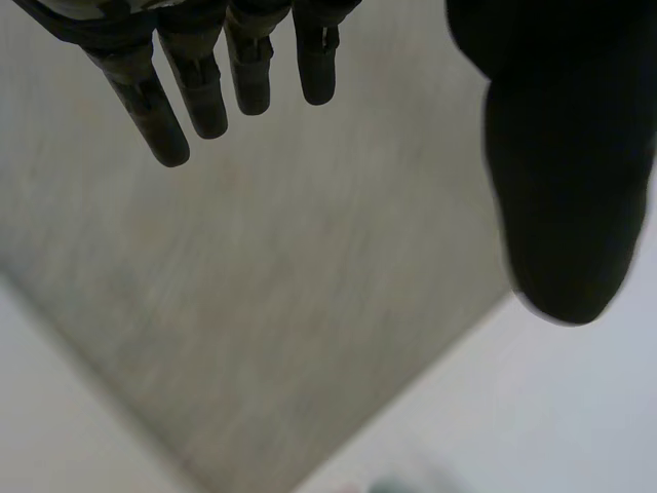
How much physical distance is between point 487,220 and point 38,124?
0.65 metres

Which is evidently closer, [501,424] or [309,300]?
[501,424]

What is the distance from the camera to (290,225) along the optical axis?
1.897 feet

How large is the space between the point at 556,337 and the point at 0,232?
70.7 centimetres

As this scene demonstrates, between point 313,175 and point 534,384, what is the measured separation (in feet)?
1.25

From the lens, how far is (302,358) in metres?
0.58

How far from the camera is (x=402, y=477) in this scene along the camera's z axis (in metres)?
0.44

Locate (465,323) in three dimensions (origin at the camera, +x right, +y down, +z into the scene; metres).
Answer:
(0.209, 0.112, 0.619)

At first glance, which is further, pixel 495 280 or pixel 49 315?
pixel 495 280

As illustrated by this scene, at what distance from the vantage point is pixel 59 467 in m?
0.43

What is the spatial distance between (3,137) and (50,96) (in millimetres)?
80

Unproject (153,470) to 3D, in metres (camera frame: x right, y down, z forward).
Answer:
(-0.228, 0.286, 0.518)

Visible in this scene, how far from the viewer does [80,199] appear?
21.14 inches

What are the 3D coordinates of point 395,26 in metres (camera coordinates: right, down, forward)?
(0.100, -0.337, 0.602)

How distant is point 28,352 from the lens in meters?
0.49

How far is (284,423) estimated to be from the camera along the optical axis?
22.73 inches

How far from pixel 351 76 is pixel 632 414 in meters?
0.52

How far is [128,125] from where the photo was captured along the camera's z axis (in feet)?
1.79

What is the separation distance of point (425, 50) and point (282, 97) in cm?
23.1

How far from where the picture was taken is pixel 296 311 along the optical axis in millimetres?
580

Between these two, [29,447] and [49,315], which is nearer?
[29,447]
